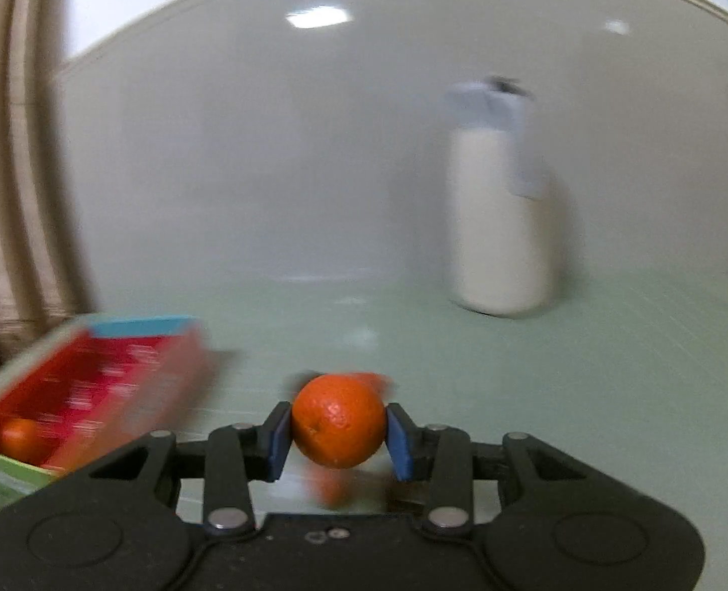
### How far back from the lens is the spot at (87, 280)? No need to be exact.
Around 25 inches

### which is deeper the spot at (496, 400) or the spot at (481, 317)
The spot at (481, 317)

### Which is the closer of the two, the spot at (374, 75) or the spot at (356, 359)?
The spot at (356, 359)

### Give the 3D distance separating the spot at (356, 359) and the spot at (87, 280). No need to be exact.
Around 26 inches

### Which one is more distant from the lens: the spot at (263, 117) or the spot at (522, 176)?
The spot at (263, 117)

